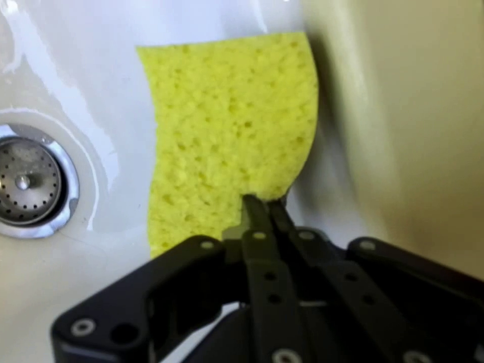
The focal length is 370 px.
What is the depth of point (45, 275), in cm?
36.7
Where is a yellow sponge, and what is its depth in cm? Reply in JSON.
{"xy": [230, 115], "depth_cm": 17.4}
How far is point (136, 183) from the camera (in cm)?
34.2
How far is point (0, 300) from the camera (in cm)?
37.2
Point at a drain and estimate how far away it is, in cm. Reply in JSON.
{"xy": [19, 181], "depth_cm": 35.0}
